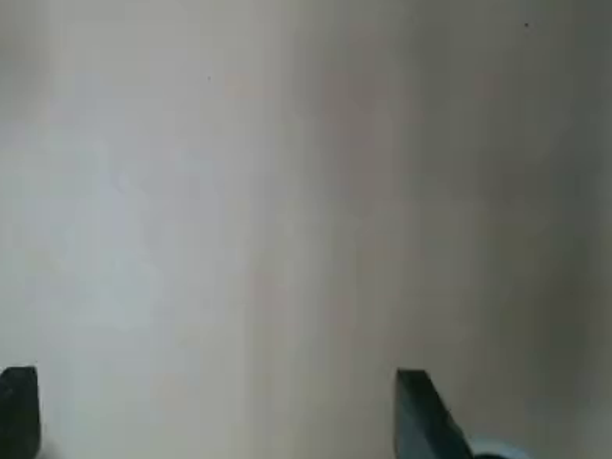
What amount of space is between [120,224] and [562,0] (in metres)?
0.467

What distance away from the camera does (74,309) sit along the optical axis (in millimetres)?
596

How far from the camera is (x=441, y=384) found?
0.654 m

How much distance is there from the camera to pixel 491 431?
67.4 centimetres

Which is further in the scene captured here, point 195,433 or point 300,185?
point 195,433

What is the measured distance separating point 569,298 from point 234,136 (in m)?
0.376

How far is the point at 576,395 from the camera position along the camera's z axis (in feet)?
2.208

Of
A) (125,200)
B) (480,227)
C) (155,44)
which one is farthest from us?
(480,227)

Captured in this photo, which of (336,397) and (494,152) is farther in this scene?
(336,397)

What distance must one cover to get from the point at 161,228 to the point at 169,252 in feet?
0.081

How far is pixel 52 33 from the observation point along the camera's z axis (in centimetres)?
52.7

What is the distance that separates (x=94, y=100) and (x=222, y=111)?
0.396 ft

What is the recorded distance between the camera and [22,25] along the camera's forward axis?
52.3 cm

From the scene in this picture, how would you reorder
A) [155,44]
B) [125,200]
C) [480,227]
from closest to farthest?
[155,44] → [125,200] → [480,227]

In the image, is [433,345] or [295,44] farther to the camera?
[433,345]

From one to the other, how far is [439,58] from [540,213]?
0.605 ft

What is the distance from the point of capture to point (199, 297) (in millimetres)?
605

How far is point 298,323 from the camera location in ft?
2.043

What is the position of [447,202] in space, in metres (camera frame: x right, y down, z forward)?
(0.137, -0.028, 0.605)

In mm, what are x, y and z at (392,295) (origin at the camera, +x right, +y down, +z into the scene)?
(86, 66, 625)

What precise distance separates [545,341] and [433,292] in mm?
131

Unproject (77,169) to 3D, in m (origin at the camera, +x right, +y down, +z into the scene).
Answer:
(-0.219, -0.057, 0.561)

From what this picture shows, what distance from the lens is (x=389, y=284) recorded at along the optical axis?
621mm
